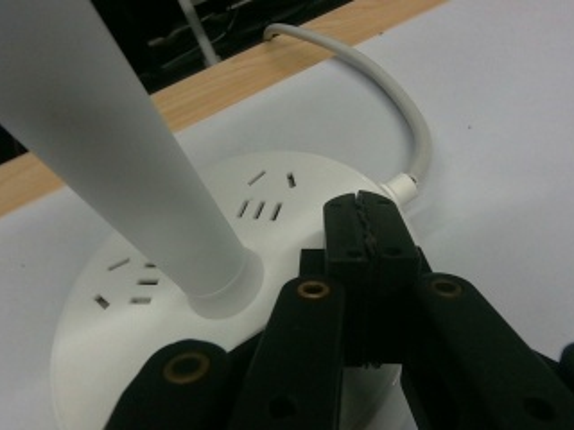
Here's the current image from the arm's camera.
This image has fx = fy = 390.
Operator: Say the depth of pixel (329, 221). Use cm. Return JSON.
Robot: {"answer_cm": 9.1}
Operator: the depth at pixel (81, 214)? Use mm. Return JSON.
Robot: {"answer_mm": 210}
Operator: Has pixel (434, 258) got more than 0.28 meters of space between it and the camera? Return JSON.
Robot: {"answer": false}
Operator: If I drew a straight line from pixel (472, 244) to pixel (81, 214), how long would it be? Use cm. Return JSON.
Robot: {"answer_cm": 18.8}
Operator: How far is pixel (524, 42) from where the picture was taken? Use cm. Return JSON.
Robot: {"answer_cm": 19.6}
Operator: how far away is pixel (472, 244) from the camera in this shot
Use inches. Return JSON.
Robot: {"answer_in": 5.3}
